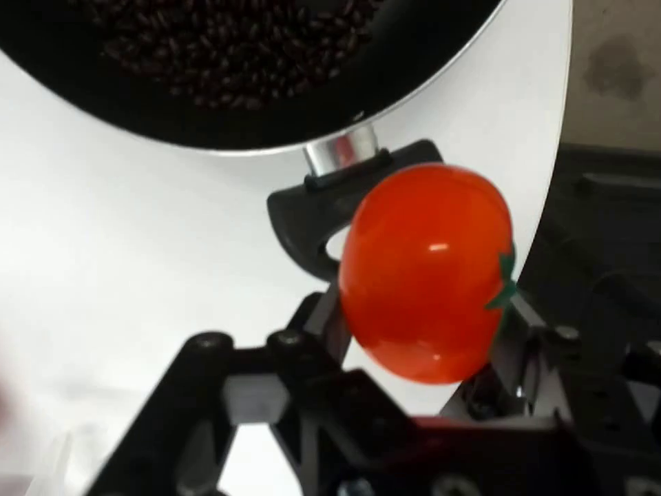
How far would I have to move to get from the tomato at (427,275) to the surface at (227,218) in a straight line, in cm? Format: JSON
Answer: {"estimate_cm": 22.8}
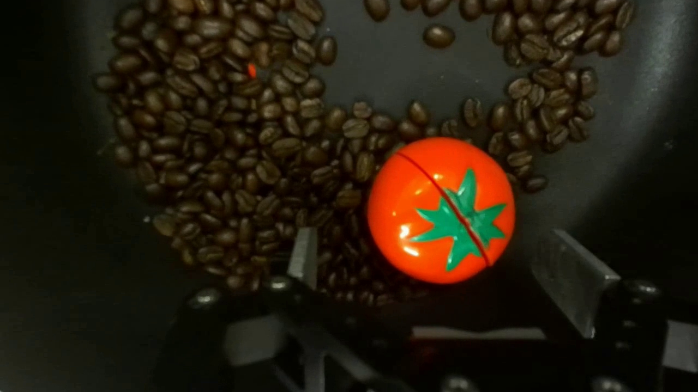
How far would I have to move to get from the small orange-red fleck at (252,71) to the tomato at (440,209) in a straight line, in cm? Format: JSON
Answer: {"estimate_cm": 9.7}
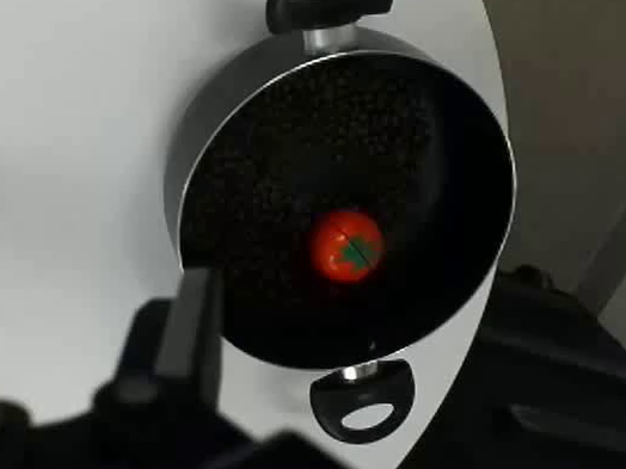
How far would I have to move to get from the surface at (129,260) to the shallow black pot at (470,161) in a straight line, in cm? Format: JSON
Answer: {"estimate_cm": 28.1}
